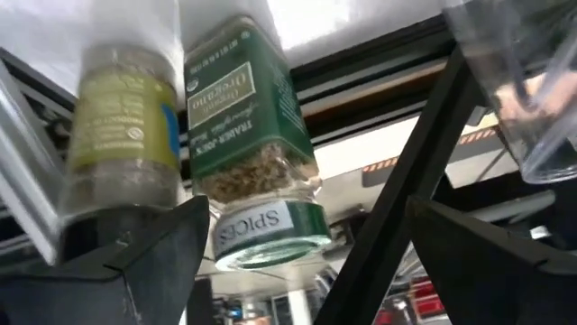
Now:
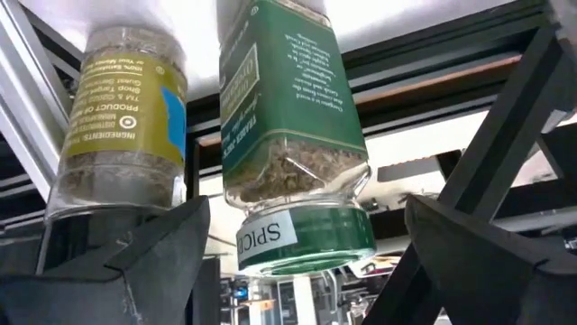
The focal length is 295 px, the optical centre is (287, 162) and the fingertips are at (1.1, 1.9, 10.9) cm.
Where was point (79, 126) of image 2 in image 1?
[89, 137]
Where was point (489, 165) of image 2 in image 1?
[421, 164]
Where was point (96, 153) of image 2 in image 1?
[108, 160]
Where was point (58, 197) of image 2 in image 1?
[69, 203]
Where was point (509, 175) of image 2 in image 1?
[438, 172]
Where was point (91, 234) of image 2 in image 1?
[99, 236]
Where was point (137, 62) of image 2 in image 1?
[138, 81]
